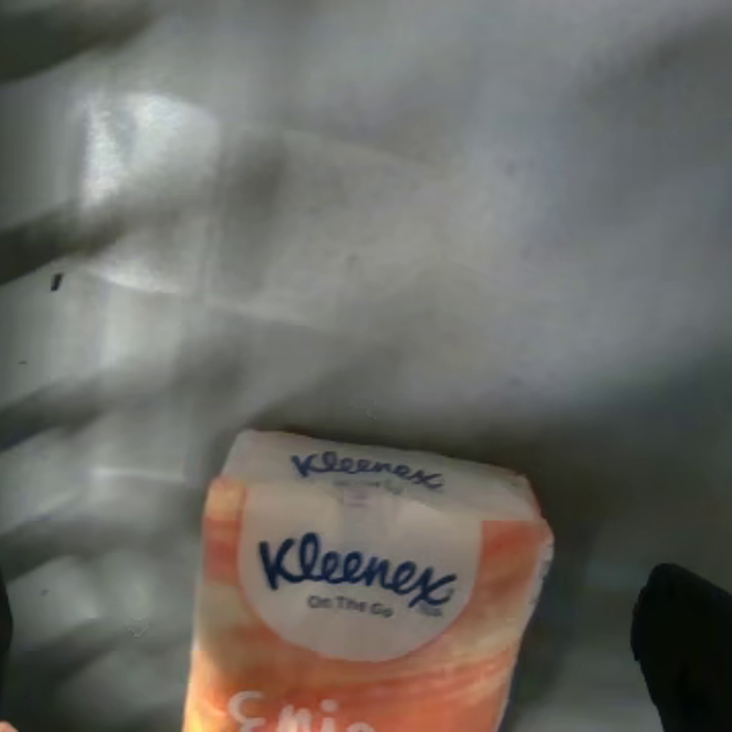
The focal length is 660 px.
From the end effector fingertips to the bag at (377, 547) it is 1.2 cm.
